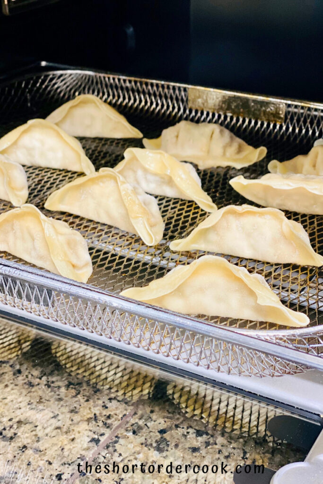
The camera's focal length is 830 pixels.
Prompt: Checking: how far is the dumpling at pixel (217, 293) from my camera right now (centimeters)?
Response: 39.5

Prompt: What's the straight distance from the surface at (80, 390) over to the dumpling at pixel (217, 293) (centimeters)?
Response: 7.9

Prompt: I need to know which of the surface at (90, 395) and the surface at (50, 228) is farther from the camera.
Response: surface at (50, 228)

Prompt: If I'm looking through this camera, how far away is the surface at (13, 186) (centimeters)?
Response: 49.0

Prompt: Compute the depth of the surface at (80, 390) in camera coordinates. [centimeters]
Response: 37.9

